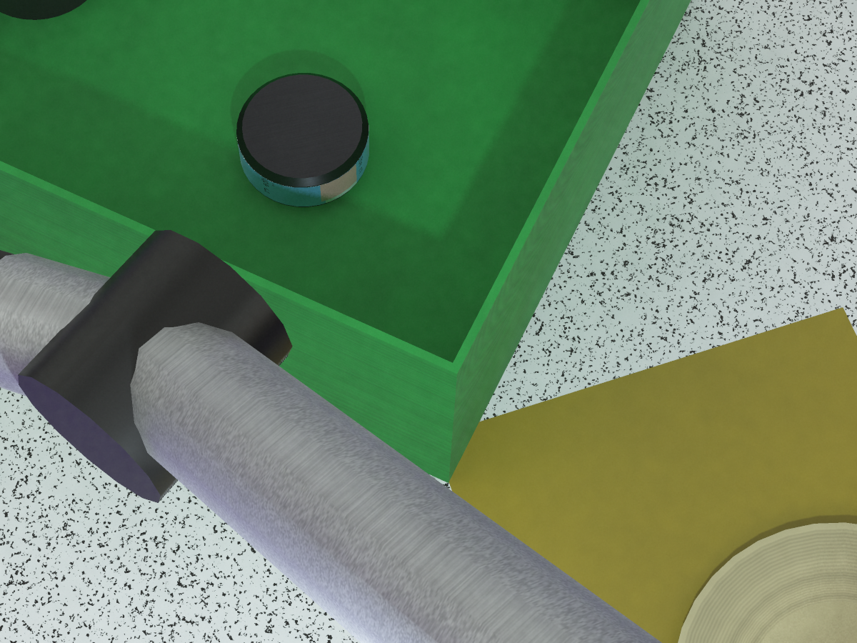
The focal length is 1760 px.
(1) Judging from the image, how far is the can @ [303, 139] from pixel [29, 412]? A rough figure will do.
Solution: 242mm
(2) Measure pixel [102, 267] to pixel [139, 505], straight line. A rough figure will do.
Solution: 148mm
(3) Along the optical axis, what's the offset from pixel [111, 429] to the can @ [303, 139]? A rough figure will do.
Solution: 532mm
(4) What distance is pixel [139, 505] from the camera at? A rough figure will do.
Solution: 1060mm
(5) How far off is pixel [400, 410] from whoever took this picture? A rough figure will do.
Solution: 1000mm
(6) Depth of pixel [102, 267] from the viewer? A rough figure will do.
Solution: 1021mm
